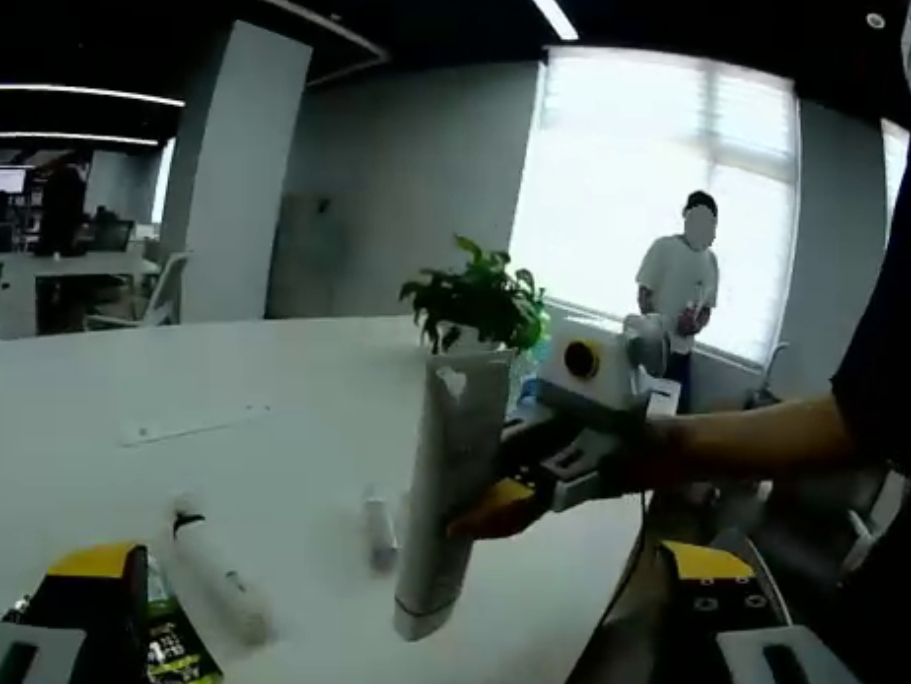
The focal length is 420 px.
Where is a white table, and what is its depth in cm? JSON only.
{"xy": [60, 464], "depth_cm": 39.3}
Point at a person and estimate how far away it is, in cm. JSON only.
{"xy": [679, 284], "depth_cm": 171.5}
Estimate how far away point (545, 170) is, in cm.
241.8
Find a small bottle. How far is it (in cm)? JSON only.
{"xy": [379, 523], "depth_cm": 42.0}
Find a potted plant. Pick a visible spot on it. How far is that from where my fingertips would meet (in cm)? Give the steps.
Where the fingertips would meet: pixel (395, 523), depth ≈ 12.4 cm
Potted plant: pixel (480, 292), depth ≈ 105.7 cm
Ahead = object depth - fingertip depth = 105.7 - 12.4 = 93.3 cm
Right of the fingertips ≈ 20.1 cm
Down from the fingertips ≈ -23.2 cm
Straight-line distance = sqrt(ahead^2 + right^2 + down^2) = sqrt(93.3^2 + 20.1^2 + (-23.2)^2) = 98.2 cm
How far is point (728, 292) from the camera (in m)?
1.789
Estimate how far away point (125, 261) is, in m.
2.281
